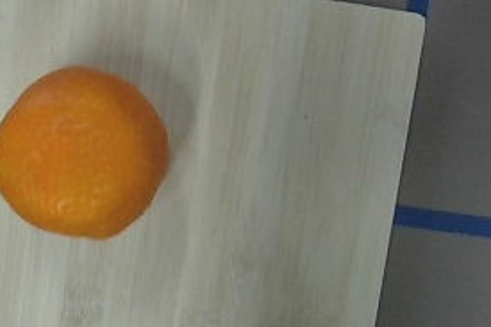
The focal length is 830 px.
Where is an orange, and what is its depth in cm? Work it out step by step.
Location: (79, 150)
Opposite edges: (6, 115), (156, 190)
Size in pixels = sqrt((156 - 6)^2 + (190 - 115)^2) = 168 px
True size: about 6.7 cm
Distance = focal length * true size / size in pixels = 830 * 6.7 / 168 = 33.1 cm
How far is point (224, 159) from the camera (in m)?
0.39
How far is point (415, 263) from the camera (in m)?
0.41
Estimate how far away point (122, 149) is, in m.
0.33
